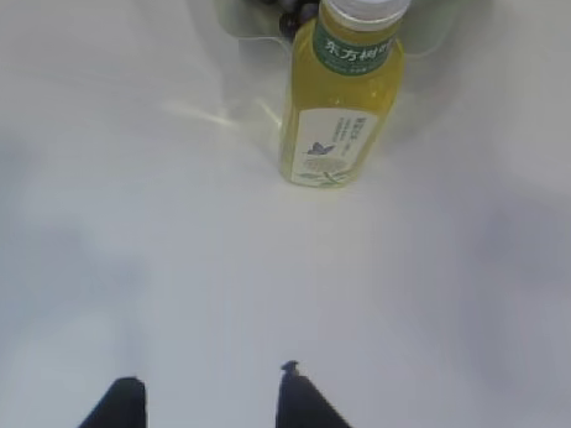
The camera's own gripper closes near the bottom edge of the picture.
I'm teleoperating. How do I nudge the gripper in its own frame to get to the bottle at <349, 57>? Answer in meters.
0.071 m to the right / 0.058 m up / 0.223 m forward.
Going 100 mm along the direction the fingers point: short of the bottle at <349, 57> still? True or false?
True.
